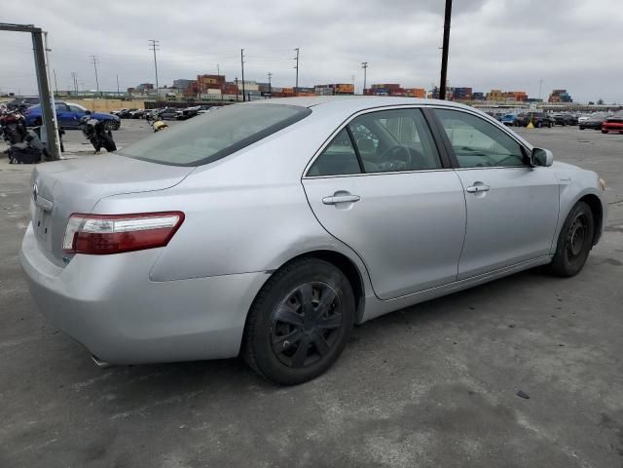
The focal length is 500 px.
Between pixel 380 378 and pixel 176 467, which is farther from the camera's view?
pixel 380 378

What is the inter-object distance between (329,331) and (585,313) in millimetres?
2237

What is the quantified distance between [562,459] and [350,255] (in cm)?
137

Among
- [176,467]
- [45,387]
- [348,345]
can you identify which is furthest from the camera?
[348,345]

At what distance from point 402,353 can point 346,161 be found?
1.26m

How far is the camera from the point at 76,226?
2.18 metres

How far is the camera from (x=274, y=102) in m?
3.29

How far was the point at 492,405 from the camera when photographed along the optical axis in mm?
2600

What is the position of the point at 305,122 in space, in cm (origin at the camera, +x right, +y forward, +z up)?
(-4, 278, 62)

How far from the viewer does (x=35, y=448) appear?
2.23 m

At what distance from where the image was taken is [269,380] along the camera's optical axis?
2.67 metres

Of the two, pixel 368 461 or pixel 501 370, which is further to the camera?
pixel 501 370

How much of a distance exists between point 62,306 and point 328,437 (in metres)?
1.36

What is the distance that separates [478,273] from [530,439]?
54.8 inches

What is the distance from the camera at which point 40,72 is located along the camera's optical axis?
39.0ft

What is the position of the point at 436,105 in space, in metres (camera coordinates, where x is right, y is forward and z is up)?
(0.87, 3.44, 0.89)

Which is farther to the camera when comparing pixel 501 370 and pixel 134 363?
pixel 501 370

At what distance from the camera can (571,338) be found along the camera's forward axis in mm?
3373

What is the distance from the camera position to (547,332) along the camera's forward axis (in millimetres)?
3459

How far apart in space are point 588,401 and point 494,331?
868mm

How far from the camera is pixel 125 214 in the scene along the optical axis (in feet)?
6.92

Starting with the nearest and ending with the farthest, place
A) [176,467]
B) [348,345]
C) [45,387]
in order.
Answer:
1. [176,467]
2. [45,387]
3. [348,345]

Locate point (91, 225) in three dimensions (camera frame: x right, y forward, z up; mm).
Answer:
(-939, 2119, 35)
